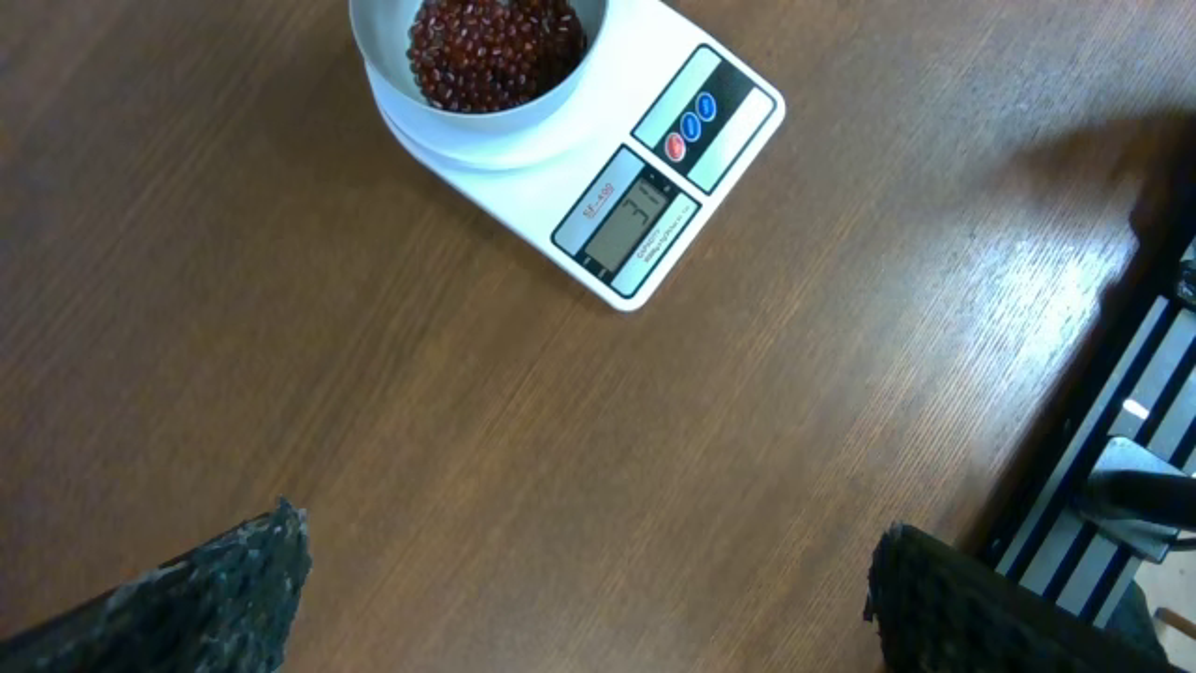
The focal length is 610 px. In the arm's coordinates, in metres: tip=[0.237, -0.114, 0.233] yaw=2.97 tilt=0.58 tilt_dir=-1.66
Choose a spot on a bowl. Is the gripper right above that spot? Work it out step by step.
Bowl: pixel (376, 43)
Going straight down, the gripper lands at: (618, 450)
Error right in the image ≈ -0.116 m
Error up in the image ≈ 0.195 m
Image right, in the arm's axes = (cos(yaw), sin(yaw)) = (cos(2.97), sin(2.97)) = (-0.985, 0.171)
Image up, in the arm's axes = (-sin(yaw), cos(yaw)) = (-0.171, -0.985)
Move = error right * image right + error up * image up = -0.116 * (-0.985, 0.171) + 0.195 * (-0.171, -0.985) = (0.081, -0.212) m
New position = tip + move = (0.237, -0.114) + (0.081, -0.212) = (0.318, -0.326) m
Length of the move = sqrt(0.081^2 + (-0.212)^2) = 0.227 m
Lined up (within 0.02 m)? 0.227 >= 0.02, so no
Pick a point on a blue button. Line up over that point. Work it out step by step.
Blue button: pixel (707, 109)
Going straight down, the gripper lands at: (618, 450)
Error right in the image ≈ 0.048 m
Error up in the image ≈ 0.189 m
Image right, in the arm's axes = (cos(yaw), sin(yaw)) = (cos(2.97), sin(2.97)) = (-0.985, 0.171)
Image up, in the arm's axes = (-sin(yaw), cos(yaw)) = (-0.171, -0.985)
Move = error right * image right + error up * image up = 0.048 * (-0.985, 0.171) + 0.189 * (-0.171, -0.985) = (-0.080, -0.178) m
New position = tip + move = (0.237, -0.114) + (-0.080, -0.178) = (0.157, -0.292) m
Length of the move = sqrt((-0.080)^2 + (-0.178)^2) = 0.195 m
Lined up before the move (within 0.02 m)? 0.195 >= 0.02, so no
